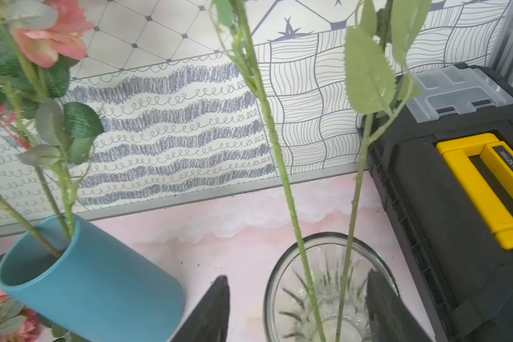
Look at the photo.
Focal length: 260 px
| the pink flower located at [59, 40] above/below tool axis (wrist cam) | Up 6.0 cm. |
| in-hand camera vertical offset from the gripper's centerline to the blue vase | Down 16.4 cm. |
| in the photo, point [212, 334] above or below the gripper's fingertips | Below. |
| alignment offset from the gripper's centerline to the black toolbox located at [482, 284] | Right 15.8 cm; down 11.5 cm. |
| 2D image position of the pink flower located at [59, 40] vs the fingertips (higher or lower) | Higher. |
